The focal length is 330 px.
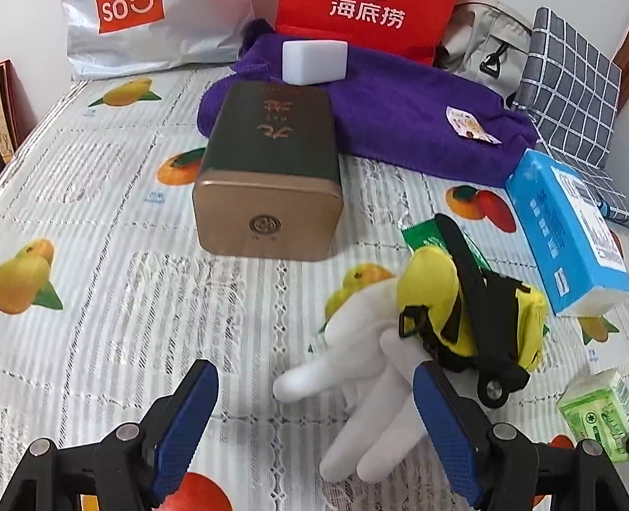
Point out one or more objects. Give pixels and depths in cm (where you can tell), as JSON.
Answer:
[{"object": "white block", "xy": [313, 62], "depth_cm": 30.9}, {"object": "purple towel", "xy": [402, 110], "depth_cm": 35.3}, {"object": "white plush glove", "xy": [365, 379], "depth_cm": 16.0}, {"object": "yellow-and-black mesh bag", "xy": [461, 309]}, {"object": "green-and-gold tin", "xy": [268, 186], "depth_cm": 16.2}]

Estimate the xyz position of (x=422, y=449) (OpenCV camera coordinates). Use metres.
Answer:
(0.061, 0.107, 0.155)

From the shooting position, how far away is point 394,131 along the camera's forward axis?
0.27 metres

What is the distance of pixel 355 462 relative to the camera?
0.460ft

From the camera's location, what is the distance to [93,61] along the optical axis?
0.979 feet

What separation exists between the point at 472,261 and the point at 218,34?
363 mm

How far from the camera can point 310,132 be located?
0.19 metres

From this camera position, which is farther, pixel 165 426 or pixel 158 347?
pixel 158 347

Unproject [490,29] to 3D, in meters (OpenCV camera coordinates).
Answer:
(0.255, -0.339, 0.351)

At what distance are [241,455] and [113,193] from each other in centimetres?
20.7

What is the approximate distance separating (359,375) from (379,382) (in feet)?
0.04

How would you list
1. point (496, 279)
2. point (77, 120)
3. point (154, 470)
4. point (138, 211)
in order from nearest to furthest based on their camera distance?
point (154, 470) → point (496, 279) → point (138, 211) → point (77, 120)

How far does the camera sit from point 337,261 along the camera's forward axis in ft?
0.72

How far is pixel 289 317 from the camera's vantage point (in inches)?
7.46

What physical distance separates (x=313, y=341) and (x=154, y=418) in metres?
0.12

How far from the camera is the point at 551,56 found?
30.7 cm

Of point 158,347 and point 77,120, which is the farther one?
point 77,120

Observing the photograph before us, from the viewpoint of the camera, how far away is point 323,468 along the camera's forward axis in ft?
0.47
